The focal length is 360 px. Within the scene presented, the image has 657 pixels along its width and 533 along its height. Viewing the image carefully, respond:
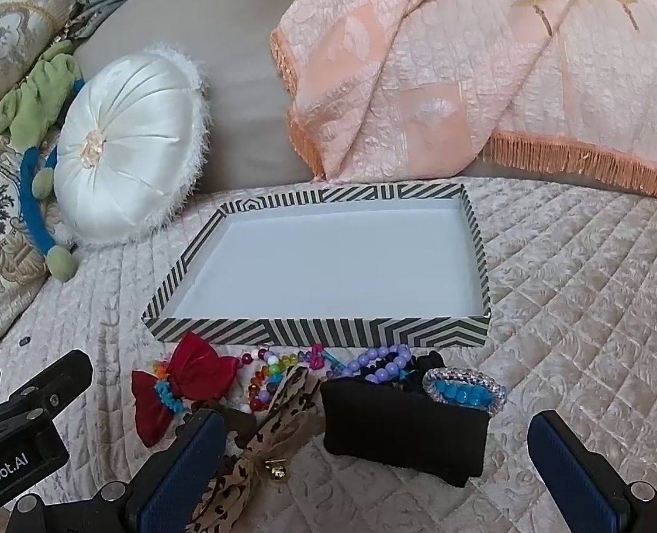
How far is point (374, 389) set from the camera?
0.205 meters

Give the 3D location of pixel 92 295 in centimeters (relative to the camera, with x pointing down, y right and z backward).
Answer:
(3.2, -36.8, -47.2)

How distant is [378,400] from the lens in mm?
200

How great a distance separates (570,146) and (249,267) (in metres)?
0.477

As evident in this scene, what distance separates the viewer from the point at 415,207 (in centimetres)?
44.8

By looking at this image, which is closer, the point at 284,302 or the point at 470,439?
the point at 470,439

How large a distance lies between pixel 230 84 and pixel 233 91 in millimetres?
15

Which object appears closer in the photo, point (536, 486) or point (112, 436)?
point (536, 486)

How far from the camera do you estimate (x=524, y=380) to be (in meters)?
0.233

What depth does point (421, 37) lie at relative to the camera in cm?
44.6

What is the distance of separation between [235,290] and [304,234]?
0.381ft

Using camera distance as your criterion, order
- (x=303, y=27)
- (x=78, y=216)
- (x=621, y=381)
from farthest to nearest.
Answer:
(x=78, y=216) > (x=303, y=27) > (x=621, y=381)

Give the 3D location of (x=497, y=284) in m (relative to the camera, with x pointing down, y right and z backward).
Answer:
(0.015, 0.163, -0.324)

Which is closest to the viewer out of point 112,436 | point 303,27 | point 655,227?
point 112,436

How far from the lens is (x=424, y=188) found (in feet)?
1.414

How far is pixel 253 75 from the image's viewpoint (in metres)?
0.565

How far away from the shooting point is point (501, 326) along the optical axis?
28.2 cm

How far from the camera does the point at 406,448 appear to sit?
0.634 feet

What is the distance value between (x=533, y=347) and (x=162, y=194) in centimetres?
55.9

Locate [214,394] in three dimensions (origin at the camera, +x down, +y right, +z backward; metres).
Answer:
(0.093, -0.088, -0.248)

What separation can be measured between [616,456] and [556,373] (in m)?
0.085

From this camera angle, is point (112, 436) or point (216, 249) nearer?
point (112, 436)

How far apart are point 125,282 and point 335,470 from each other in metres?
0.418
